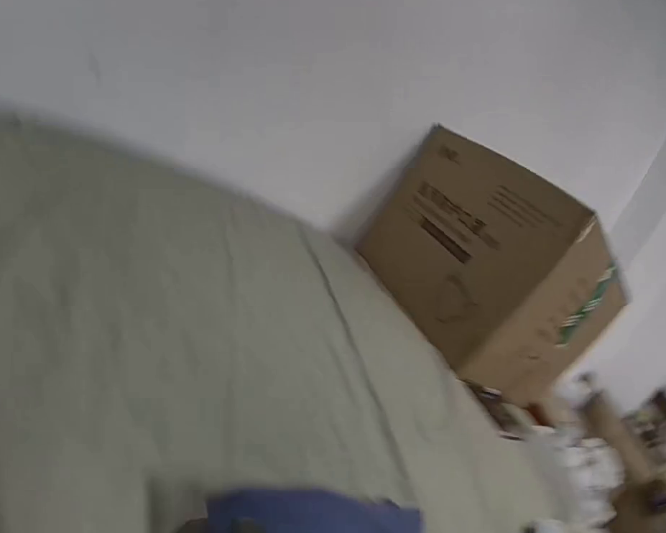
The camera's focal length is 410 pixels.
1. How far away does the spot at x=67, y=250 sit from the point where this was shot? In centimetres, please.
36.9 centimetres, roughly.
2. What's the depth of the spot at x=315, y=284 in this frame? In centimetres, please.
Maybe 76.1 centimetres.
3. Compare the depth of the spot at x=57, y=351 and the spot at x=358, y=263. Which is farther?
The spot at x=358, y=263 is deeper.
